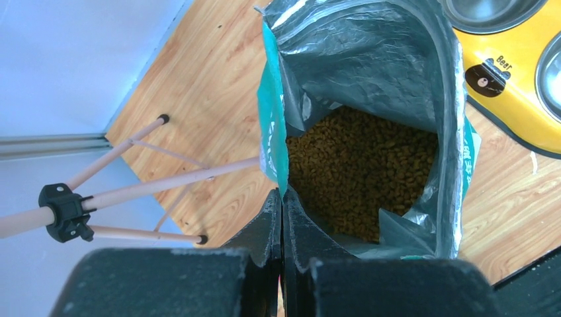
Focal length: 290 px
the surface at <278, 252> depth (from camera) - 7.9 cm
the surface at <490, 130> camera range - 40.6 cm
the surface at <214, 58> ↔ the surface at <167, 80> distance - 11.8 cm
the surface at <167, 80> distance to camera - 58.3 cm
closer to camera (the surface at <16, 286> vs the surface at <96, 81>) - the surface at <16, 286>
